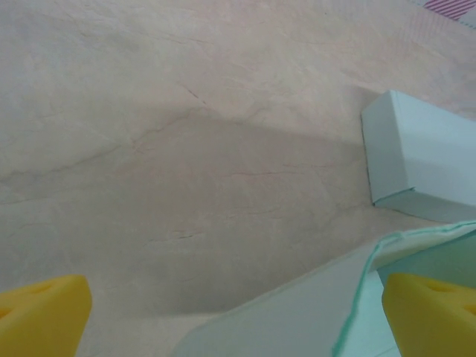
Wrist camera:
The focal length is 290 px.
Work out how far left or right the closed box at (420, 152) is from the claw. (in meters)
0.163 meters right.
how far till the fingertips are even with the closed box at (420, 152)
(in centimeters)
16.9 centimeters.
